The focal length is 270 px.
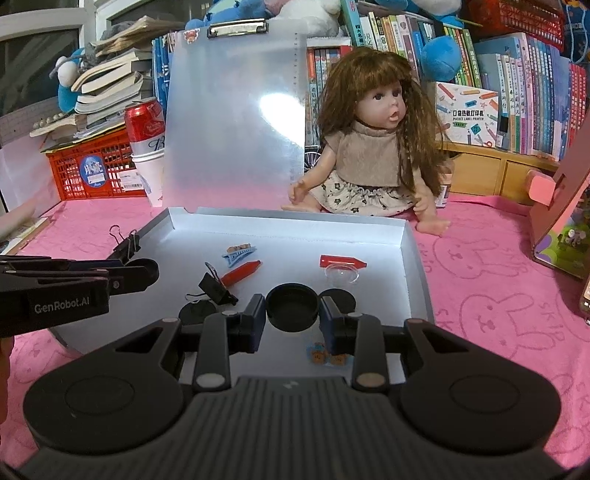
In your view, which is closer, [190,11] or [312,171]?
[312,171]

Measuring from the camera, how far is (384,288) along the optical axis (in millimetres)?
236

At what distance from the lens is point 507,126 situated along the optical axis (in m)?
0.328

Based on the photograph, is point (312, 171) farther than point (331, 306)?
Yes

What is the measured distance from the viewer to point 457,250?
11.05 inches

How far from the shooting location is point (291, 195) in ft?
1.207

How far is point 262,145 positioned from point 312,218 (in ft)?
0.492

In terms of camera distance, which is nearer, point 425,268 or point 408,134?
point 425,268

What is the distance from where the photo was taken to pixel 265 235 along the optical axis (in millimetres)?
318

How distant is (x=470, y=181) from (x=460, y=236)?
0.141 meters

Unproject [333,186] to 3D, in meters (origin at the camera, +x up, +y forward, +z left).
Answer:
(0.070, 0.387, -0.059)

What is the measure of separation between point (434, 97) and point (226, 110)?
321 mm

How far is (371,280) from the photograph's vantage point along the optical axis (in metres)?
0.248

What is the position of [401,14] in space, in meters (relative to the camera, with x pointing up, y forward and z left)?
(0.376, 0.328, -0.187)

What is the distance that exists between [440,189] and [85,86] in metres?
0.667

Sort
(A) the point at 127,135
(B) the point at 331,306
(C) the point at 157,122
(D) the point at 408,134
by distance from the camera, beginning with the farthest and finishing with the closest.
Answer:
(A) the point at 127,135
(C) the point at 157,122
(D) the point at 408,134
(B) the point at 331,306

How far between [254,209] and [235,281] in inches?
3.91

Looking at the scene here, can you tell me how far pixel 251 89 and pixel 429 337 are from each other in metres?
0.403

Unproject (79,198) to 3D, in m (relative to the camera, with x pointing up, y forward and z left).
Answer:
(0.093, 0.535, 0.534)

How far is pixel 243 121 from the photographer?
1.249 ft

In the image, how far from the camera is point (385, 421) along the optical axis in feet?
0.138

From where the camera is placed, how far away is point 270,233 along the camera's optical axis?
0.317 m

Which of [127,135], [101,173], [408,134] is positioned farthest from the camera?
[101,173]
